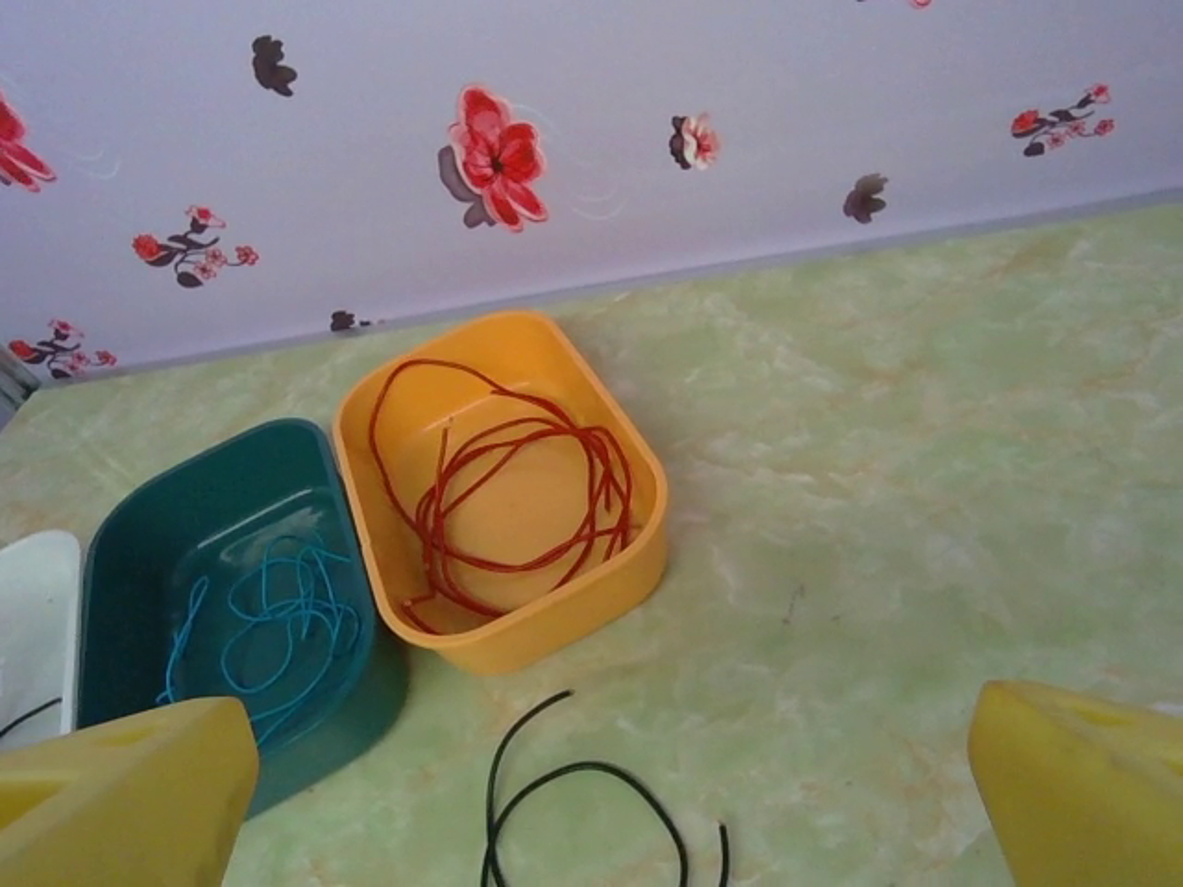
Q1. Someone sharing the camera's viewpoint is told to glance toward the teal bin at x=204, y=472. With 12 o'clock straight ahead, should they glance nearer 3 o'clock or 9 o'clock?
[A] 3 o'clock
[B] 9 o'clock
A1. [B]

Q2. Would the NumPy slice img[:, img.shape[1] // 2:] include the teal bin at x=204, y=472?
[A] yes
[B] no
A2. [B]

